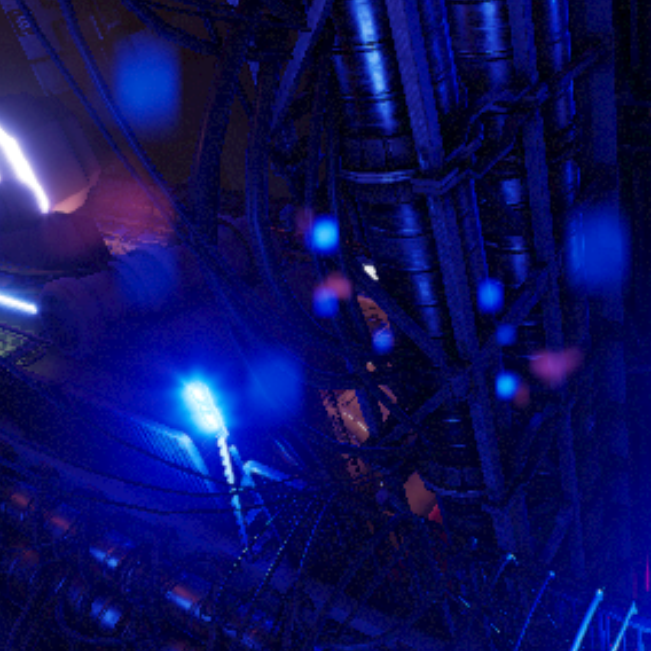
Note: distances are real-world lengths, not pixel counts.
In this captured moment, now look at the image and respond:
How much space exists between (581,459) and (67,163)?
60.4m

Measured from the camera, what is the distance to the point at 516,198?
10.1m

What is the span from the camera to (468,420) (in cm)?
972

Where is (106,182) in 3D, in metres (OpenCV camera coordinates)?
(-21.30, -14.39, 77.52)

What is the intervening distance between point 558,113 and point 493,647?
6995mm

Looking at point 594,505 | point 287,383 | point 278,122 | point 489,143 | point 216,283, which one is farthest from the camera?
point 287,383

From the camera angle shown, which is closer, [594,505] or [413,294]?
[413,294]

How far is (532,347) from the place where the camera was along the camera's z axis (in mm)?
11589

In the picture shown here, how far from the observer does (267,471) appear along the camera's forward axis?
32.3ft

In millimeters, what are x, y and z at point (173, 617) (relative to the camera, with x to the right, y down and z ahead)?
(-2454, 4913, 12852)

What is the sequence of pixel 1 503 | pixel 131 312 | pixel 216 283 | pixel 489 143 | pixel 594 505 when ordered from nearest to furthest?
pixel 216 283
pixel 489 143
pixel 594 505
pixel 1 503
pixel 131 312

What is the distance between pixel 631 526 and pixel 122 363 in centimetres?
1693

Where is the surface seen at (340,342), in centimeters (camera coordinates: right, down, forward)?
(21, 19, 813)

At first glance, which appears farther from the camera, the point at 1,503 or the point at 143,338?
the point at 143,338

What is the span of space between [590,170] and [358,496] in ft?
21.2

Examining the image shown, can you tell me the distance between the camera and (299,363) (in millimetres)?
7758

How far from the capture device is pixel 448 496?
35.2 feet

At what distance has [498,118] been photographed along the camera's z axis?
31.0 ft

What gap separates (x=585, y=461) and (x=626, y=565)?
508cm

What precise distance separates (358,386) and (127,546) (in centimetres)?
755

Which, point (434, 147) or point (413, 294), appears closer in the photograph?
point (434, 147)

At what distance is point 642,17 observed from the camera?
9539 millimetres

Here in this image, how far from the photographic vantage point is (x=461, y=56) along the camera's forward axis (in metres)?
9.25
